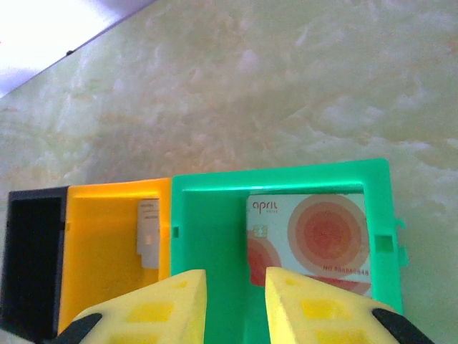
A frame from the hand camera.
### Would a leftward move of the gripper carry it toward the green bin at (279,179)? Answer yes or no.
no

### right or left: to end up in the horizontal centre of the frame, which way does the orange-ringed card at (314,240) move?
left

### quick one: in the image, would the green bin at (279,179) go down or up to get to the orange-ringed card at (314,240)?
down

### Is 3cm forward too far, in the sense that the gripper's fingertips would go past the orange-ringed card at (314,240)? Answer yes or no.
no

